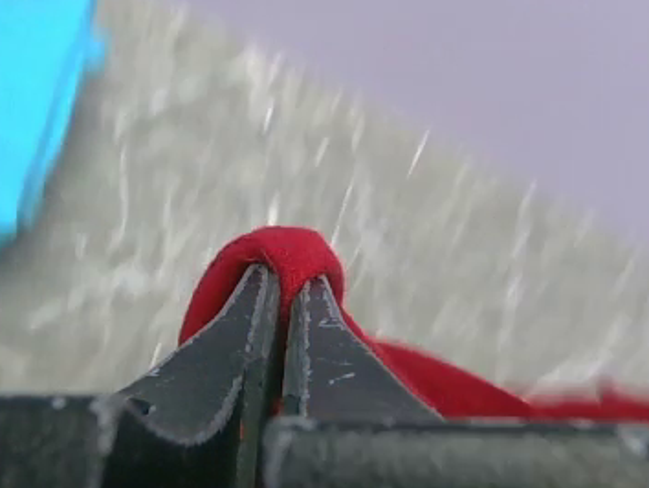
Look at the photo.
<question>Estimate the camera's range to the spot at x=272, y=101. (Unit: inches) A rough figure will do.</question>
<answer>26</answer>
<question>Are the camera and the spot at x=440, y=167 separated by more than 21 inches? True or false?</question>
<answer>True.</answer>
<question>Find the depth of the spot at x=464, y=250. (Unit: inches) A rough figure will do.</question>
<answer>28</answer>
